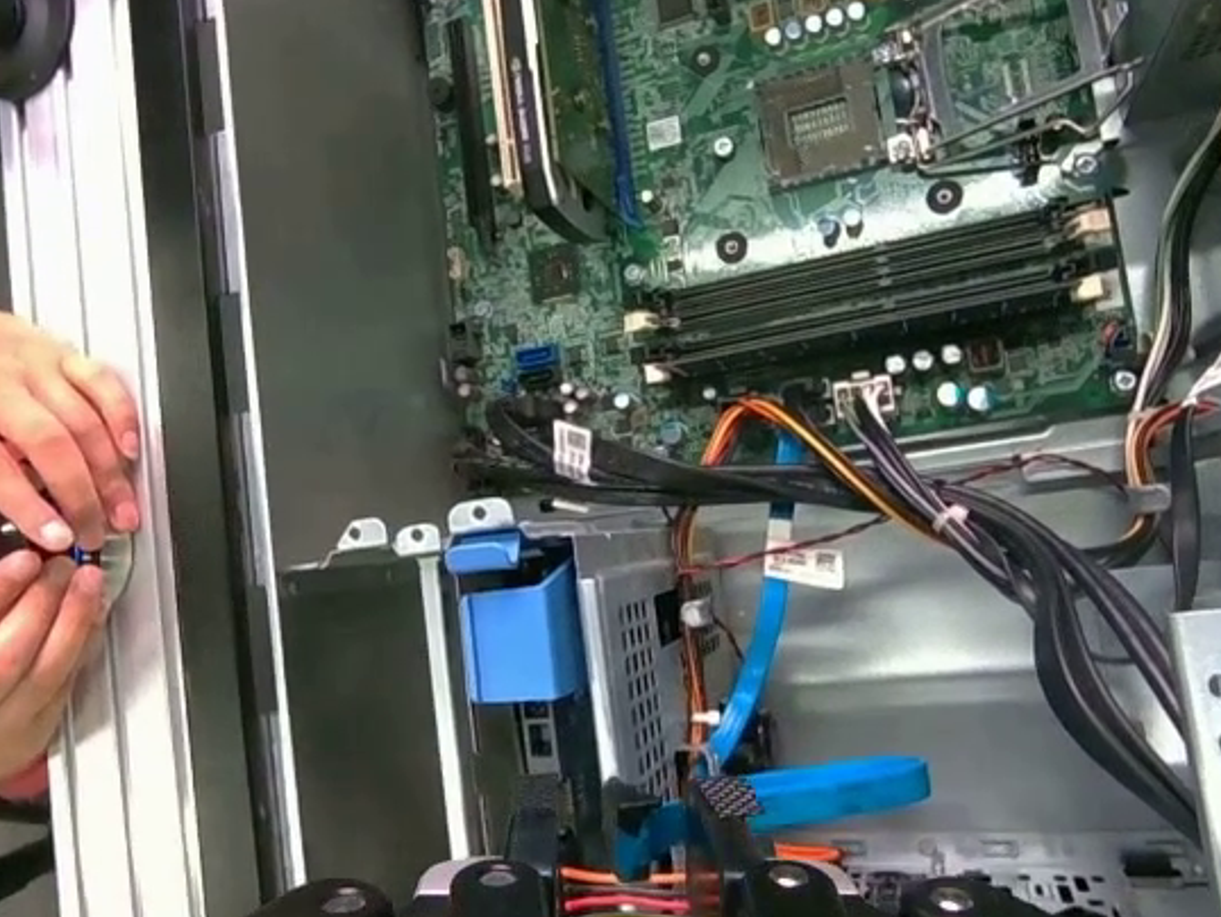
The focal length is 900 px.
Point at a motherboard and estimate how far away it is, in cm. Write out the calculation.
Pixel: (784, 155)
Endpoints: (445, 199), (1104, 149)
Size in pixels = √((1104 - 445)² + (199 - 149)²) = 661 px
Actual size ≈ 24.7 cm
Distance from the camera = focal length · actual size / size in pixels = 900 · 24.7 / 661 = 33.6 cm
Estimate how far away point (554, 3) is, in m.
0.31
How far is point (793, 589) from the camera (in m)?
0.34
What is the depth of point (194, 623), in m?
0.23
